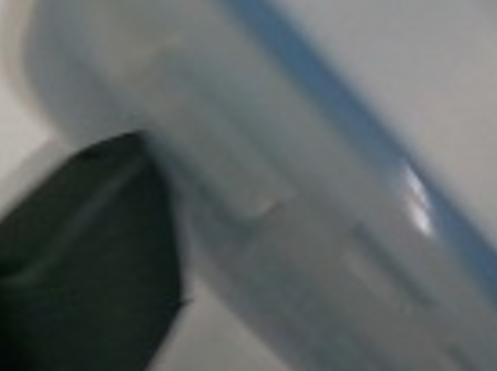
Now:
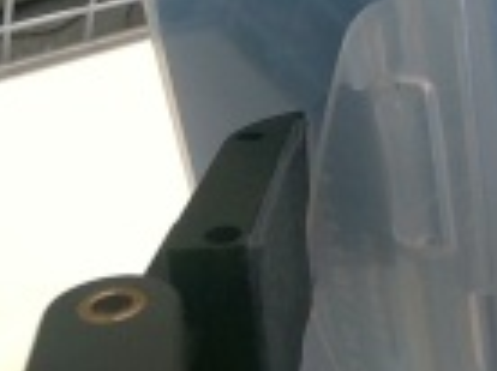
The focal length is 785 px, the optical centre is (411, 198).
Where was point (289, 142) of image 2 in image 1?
on the gripper
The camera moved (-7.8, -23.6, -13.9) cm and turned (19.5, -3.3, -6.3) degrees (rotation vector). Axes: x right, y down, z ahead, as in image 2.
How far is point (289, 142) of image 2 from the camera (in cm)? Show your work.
In image 1: it moves with the camera, so can't triangulate
Depth ~ 10.3 cm
